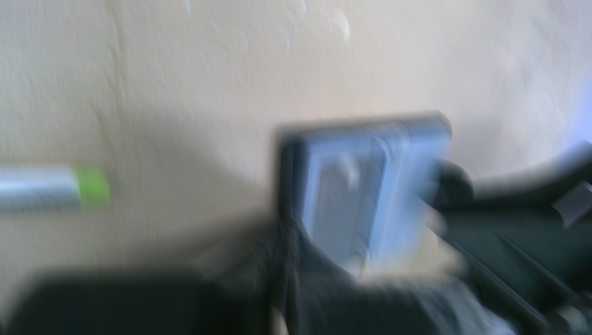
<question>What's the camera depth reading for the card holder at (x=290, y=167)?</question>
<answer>140 mm</answer>
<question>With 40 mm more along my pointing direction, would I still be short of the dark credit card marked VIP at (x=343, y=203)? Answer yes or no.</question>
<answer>no</answer>
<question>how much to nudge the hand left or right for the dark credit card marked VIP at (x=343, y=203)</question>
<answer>right 32 mm</answer>
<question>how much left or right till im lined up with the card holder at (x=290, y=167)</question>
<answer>right 3 mm</answer>
